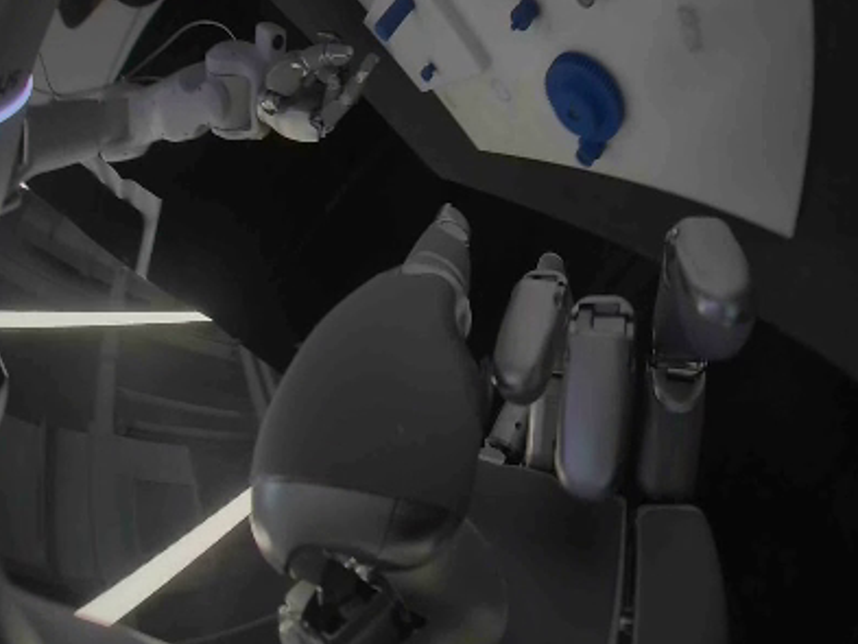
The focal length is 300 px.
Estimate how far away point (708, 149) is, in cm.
14.2
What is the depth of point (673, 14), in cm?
10.0
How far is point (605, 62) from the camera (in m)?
0.158
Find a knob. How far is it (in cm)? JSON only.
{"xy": [581, 101], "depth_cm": 17.7}
